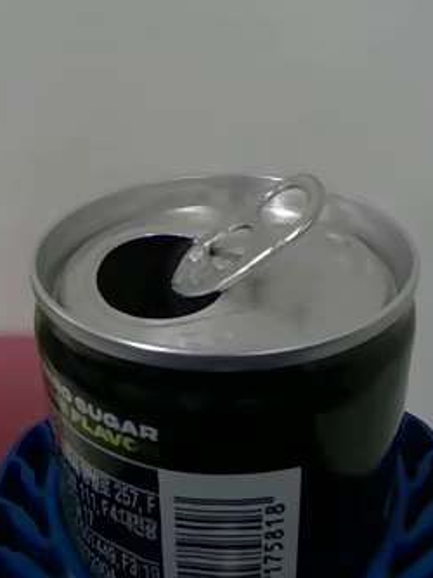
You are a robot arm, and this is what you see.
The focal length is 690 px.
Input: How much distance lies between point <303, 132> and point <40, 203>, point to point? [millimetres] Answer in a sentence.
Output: The real-world distance between point <303, 132> and point <40, 203> is approximately 148 millimetres.
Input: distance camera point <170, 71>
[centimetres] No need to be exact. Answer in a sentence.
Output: Point <170, 71> is at a depth of 26 centimetres.
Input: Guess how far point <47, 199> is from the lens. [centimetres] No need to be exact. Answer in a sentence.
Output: Relative to the camera, point <47, 199> sits at a depth of 33 centimetres.
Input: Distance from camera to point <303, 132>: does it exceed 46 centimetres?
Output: no
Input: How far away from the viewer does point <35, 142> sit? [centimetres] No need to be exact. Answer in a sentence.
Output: In camera coordinates, point <35, 142> has a depth of 31 centimetres.
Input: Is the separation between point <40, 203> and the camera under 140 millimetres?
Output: no
